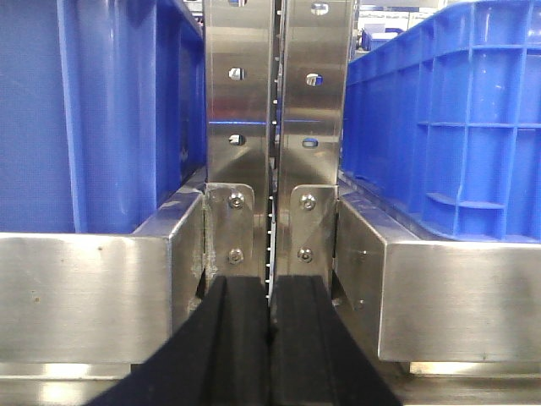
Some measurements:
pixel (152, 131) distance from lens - 27 centimetres
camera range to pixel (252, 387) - 8 centimetres
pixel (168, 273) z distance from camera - 22 centimetres
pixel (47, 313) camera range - 22 centimetres
